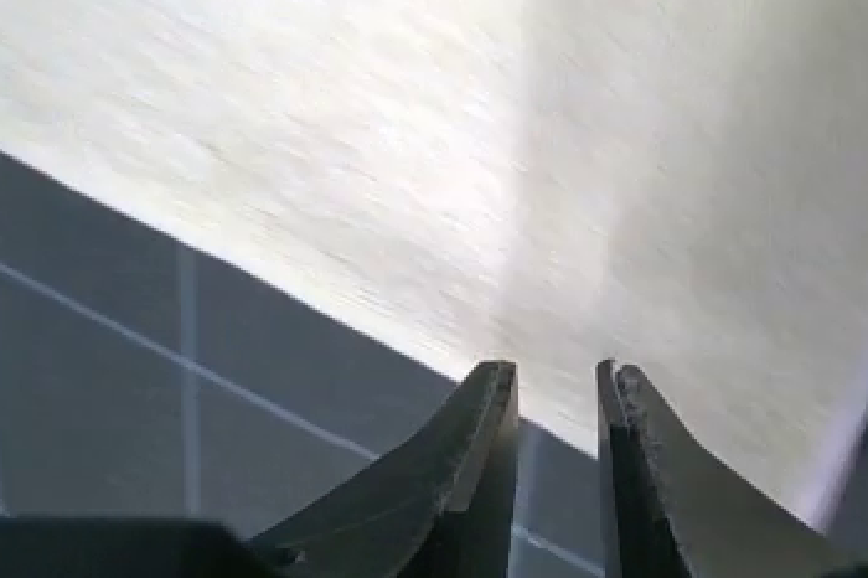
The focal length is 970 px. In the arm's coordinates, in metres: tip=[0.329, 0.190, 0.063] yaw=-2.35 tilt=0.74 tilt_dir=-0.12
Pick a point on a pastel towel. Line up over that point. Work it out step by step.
Pastel towel: pixel (559, 33)
Going straight down, the gripper lands at: (653, 315)
Gap right in the image ≈ -0.019 m
Gap up in the image ≈ 0.050 m
Image right, in the arm's axes = (cos(yaw), sin(yaw)) = (cos(-2.35), sin(-2.35)) = (-0.703, -0.711)
Image up, in the arm's axes = (-sin(yaw), cos(yaw)) = (0.711, -0.703)
Move = gap right · image right + gap up · image up = -0.019 · (-0.703, -0.711) + 0.050 · (0.711, -0.703) = (0.049, -0.022) m
New position = tip + move = (0.329, 0.190) + (0.049, -0.022) = (0.378, 0.168) m
Distance to move = √(0.049² + (-0.022)²) = 0.054 m
Lined up before moving (within 0.02 m)? 0.054 ≥ 0.02, so no
